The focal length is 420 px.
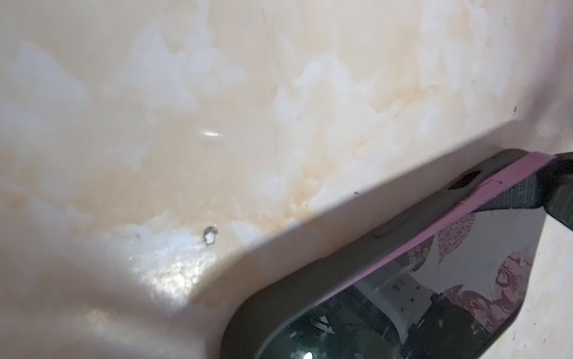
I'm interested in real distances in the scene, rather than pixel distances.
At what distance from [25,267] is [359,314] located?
77 mm

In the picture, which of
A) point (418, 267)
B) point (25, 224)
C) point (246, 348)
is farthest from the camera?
point (418, 267)

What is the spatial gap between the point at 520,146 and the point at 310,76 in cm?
12.5

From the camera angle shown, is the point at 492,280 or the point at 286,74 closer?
the point at 286,74

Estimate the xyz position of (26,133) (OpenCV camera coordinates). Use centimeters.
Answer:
(-3.9, -0.6, 5.9)

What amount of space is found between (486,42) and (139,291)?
0.130 meters

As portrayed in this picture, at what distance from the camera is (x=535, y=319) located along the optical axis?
25.3cm

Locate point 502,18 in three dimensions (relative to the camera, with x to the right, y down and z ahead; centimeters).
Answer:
(7.1, -5.0, 14.8)

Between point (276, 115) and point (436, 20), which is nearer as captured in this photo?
point (276, 115)

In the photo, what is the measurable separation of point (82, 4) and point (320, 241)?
0.243 ft

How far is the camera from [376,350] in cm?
11.8

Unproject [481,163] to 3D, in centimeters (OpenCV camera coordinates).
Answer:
(6.9, -0.5, 15.9)

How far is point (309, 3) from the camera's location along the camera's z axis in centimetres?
9.0

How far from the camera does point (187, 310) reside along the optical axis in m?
0.086

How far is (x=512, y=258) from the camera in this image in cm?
16.8

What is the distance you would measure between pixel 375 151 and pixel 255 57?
0.047m

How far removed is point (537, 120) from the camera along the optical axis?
187 mm

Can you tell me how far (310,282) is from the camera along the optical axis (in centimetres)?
9.9

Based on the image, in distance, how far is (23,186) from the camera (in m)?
0.060

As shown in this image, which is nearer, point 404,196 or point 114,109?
point 114,109

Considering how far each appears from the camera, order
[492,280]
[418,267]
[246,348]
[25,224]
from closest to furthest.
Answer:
[25,224], [246,348], [418,267], [492,280]

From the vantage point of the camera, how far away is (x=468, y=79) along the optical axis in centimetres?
14.2

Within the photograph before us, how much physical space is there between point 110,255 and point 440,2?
10.6 cm
